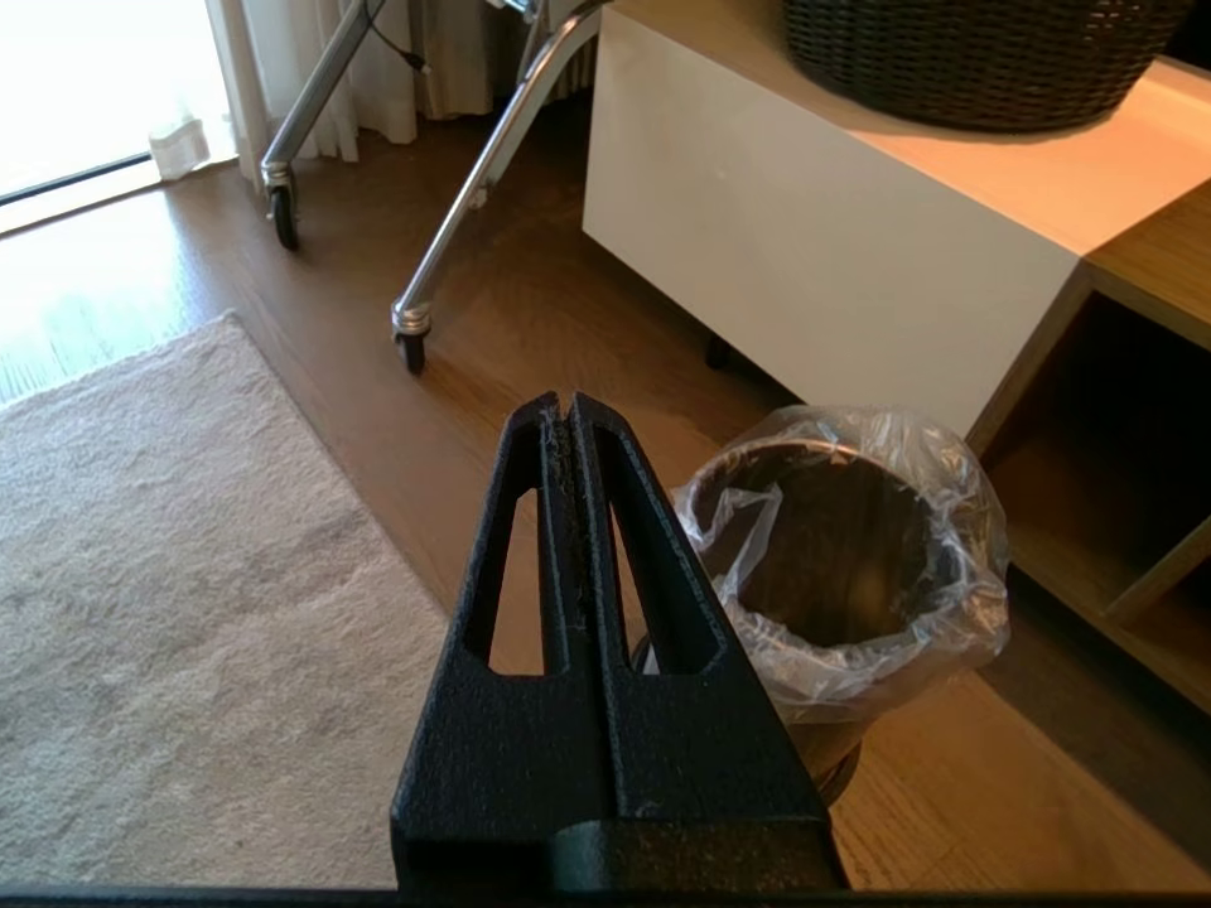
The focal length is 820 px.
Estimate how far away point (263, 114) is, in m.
1.396
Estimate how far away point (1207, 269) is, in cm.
60.5
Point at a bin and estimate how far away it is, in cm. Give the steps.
Location: (842, 554)
Opposite edges: (783, 409), (930, 688)
Span in the image = √((930 - 783)² + (688 - 409)²) = 315 px
Physical span ≈ 24.0 cm
Depth = focal length × physical span / span in the image = 820 × 24.0 / 315 = 62.5 cm
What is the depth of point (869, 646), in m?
0.511
